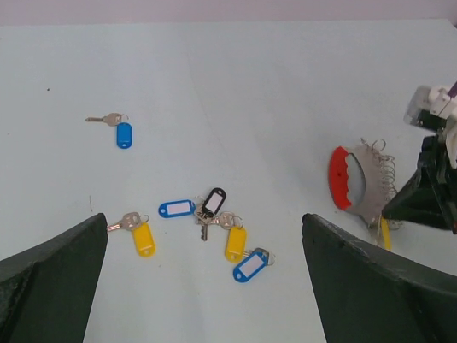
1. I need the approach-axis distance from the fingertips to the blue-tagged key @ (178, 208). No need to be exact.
7 inches more.
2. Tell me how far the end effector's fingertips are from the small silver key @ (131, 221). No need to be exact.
About 11 inches from the small silver key @ (131, 221).
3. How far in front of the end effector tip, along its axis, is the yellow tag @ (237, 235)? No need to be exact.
Approximately 5 inches.
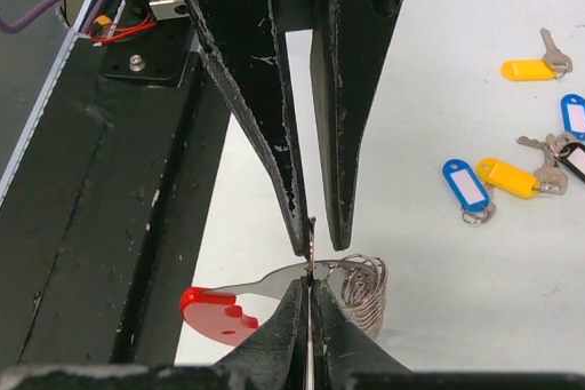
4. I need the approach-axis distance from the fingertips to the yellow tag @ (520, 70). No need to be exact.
11 inches more.
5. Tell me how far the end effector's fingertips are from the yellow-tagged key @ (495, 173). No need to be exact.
About 10 inches from the yellow-tagged key @ (495, 173).
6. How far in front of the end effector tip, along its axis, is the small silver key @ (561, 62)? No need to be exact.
Approximately 11 inches.
